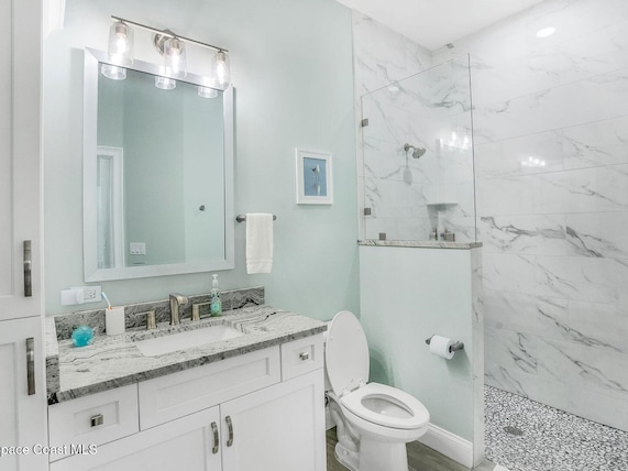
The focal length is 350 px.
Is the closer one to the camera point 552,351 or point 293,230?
point 293,230

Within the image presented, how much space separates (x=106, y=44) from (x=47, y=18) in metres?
0.30

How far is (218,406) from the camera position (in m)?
1.28

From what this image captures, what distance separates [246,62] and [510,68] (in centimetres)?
214

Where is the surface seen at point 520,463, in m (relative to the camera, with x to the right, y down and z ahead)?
(1.14, 1.27, 1.99)

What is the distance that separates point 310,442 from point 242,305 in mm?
753

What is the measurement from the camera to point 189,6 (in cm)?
178

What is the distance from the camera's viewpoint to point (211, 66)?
6.05 ft

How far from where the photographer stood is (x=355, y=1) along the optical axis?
247 cm

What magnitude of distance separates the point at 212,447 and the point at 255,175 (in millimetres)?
1354

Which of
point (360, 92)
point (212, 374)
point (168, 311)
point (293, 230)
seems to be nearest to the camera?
point (212, 374)

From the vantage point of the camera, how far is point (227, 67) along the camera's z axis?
183 centimetres

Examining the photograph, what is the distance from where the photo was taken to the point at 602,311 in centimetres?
239

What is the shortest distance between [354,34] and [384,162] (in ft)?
3.15

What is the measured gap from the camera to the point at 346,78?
2.51 m

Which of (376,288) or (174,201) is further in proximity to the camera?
(376,288)

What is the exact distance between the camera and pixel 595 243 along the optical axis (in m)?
2.42

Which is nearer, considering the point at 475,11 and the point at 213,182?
the point at 213,182

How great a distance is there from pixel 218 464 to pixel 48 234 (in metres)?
1.13

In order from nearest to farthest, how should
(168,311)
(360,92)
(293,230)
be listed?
(168,311) → (293,230) → (360,92)

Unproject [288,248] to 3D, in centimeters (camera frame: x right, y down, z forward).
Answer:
(-16, 8, 218)

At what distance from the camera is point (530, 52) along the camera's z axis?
107 inches

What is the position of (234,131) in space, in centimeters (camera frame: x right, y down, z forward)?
(-44, -58, 193)
